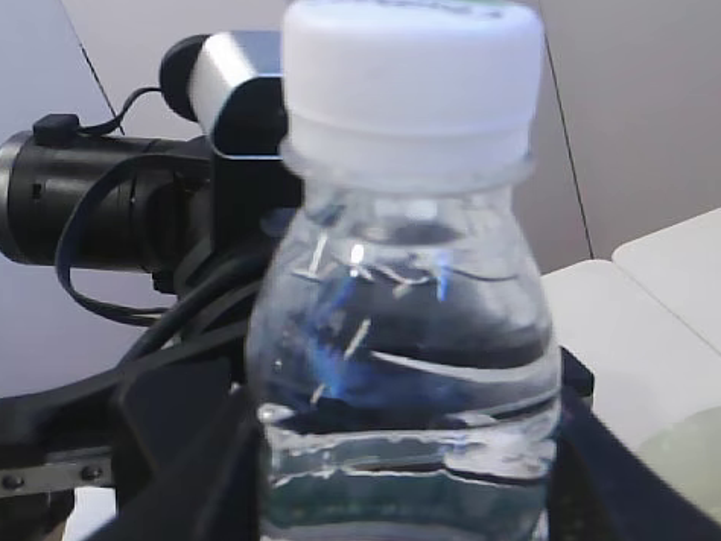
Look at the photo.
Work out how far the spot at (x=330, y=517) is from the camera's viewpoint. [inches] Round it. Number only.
3

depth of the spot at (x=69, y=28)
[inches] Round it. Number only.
46

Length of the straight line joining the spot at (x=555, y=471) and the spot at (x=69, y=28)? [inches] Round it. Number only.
49

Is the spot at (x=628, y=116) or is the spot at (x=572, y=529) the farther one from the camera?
spot at (x=628, y=116)

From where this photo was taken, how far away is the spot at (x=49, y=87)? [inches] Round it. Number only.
47

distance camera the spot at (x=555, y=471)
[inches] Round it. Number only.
4

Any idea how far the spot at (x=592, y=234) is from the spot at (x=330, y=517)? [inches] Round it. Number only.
58

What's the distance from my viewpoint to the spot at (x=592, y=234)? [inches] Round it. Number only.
58

